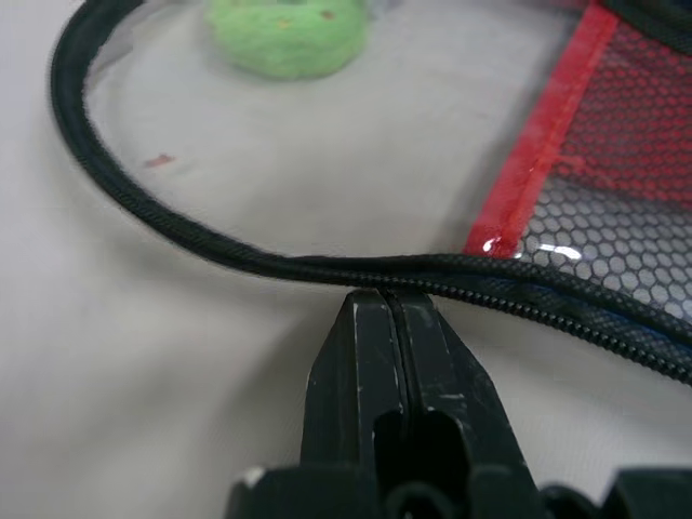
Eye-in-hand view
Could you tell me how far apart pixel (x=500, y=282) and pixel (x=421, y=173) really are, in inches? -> About 2.0in.
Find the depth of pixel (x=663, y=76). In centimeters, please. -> About 12.7cm.
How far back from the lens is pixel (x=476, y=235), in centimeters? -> About 9.6cm.
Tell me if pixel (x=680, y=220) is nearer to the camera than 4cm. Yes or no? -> No.
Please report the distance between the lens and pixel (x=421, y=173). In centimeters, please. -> About 12.4cm.
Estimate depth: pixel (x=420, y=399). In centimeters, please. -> About 6.0cm.
